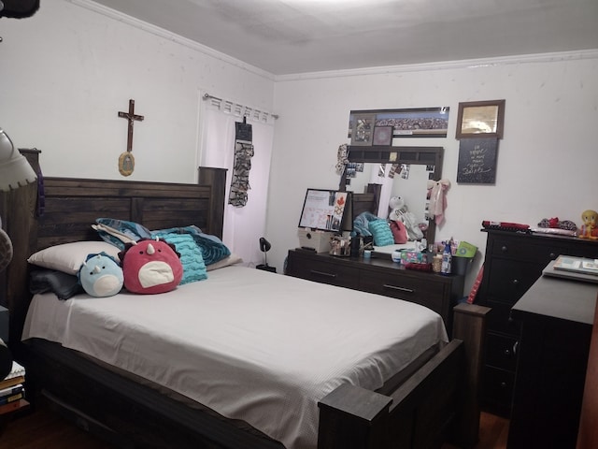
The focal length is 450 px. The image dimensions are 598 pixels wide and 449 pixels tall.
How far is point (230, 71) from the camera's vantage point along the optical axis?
12.5 ft

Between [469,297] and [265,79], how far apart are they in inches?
102

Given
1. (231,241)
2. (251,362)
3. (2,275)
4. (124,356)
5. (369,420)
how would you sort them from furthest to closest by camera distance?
(231,241) > (2,275) > (124,356) > (251,362) > (369,420)

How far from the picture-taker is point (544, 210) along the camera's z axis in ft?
10.3

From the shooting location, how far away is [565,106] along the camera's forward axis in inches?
121

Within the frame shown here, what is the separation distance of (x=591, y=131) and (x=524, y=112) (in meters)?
0.44

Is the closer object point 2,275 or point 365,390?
point 365,390

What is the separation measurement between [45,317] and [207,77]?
7.14 feet

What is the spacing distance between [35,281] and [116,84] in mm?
1372

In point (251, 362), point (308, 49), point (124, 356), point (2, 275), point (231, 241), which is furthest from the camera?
point (231, 241)

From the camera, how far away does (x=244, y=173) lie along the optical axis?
13.2 ft

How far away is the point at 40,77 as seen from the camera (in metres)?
2.62

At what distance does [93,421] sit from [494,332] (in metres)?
2.40

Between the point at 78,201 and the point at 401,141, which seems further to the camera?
the point at 401,141

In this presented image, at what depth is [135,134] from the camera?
3.16 meters

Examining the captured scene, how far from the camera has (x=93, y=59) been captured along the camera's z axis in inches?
113

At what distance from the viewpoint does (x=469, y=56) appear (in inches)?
130

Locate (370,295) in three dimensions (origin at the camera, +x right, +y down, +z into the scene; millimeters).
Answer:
(428, 422, 2721)

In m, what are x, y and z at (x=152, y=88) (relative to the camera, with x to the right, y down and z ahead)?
(-1.04, -0.97, 3.24)

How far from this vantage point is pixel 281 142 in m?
4.33

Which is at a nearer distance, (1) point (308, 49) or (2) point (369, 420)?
(2) point (369, 420)

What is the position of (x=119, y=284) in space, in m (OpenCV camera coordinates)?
(-0.94, 0.32, 2.38)

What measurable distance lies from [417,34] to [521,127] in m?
1.03
